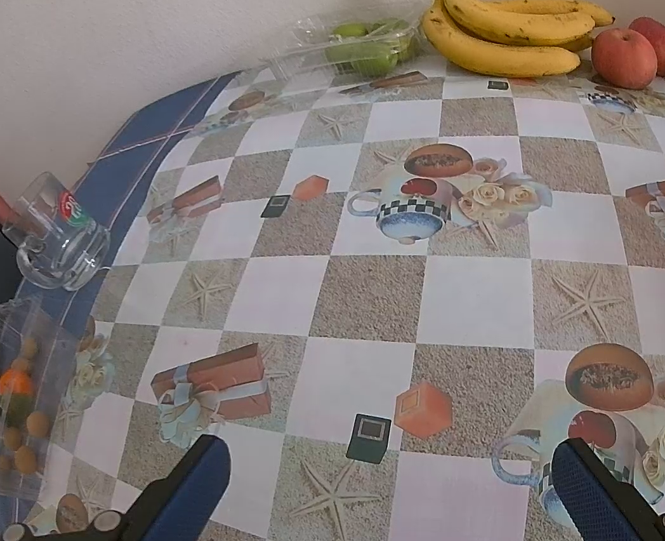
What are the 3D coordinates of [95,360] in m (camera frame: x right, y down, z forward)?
(-0.213, 0.070, 0.294)

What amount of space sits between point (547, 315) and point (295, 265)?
168 mm

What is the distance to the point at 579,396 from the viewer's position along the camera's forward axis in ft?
0.533

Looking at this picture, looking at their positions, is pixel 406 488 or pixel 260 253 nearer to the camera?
pixel 406 488

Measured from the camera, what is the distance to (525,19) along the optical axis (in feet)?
0.971

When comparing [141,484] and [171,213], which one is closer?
[141,484]

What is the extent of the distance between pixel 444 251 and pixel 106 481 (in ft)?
0.961

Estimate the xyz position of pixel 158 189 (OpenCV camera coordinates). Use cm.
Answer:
(-19.5, -9.4, 40.1)

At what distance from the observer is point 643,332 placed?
0.548 feet

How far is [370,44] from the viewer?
0.365 meters

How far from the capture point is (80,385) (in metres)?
0.286

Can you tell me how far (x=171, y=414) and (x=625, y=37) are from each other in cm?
52.6

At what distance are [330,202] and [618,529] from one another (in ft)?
0.907

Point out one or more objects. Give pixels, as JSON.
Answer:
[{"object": "clear box", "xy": [10, 398]}, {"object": "glass mug", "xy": [58, 242]}]

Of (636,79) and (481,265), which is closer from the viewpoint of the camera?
(481,265)

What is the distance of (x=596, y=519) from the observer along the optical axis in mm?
62

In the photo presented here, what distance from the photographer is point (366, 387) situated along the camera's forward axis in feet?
0.672

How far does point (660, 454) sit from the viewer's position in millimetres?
127
